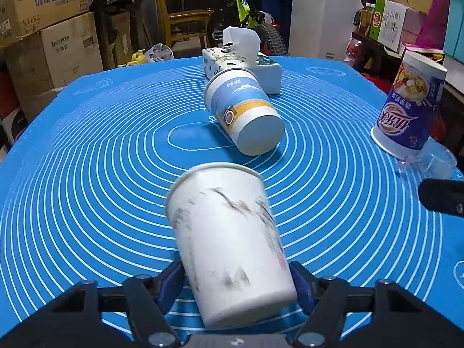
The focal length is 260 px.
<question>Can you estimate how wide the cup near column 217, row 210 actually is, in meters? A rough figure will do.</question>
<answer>Just about 0.05 m.</answer>
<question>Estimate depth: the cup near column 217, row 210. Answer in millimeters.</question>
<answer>About 126 mm.</answer>
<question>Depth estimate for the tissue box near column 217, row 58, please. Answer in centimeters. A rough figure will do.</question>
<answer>34 cm or so.</answer>
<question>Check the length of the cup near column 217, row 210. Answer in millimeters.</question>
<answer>My estimate is 87 mm.</answer>
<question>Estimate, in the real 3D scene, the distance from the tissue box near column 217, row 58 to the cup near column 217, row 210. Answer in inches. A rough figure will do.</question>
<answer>Around 12 in.</answer>
